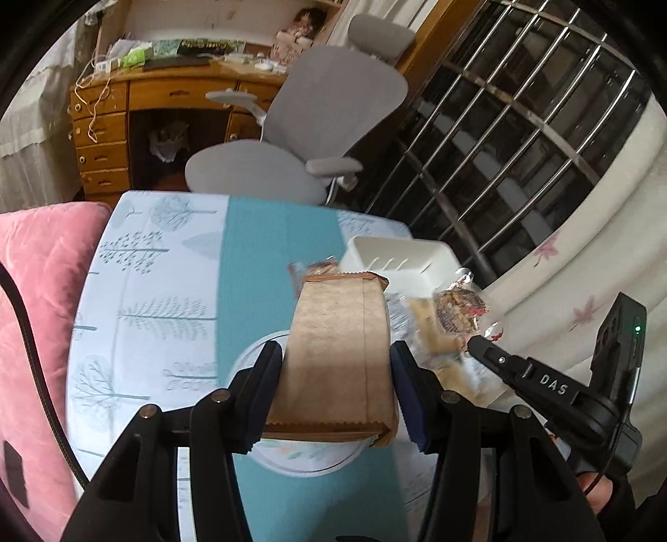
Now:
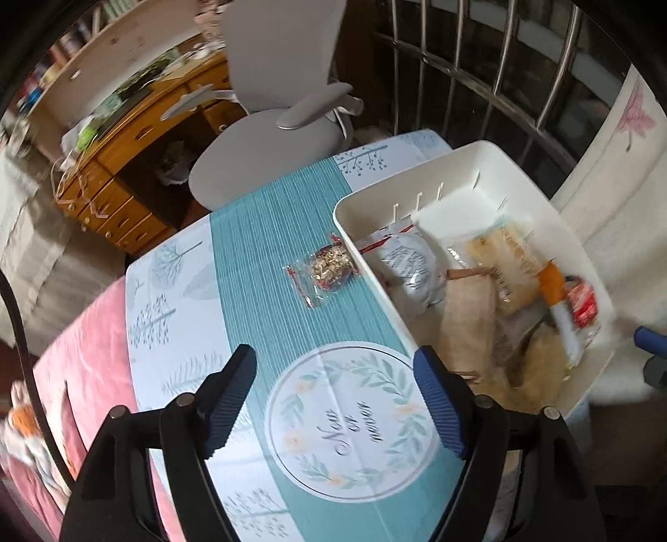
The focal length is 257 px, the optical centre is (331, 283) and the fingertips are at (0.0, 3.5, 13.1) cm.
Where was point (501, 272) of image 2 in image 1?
[432, 326]
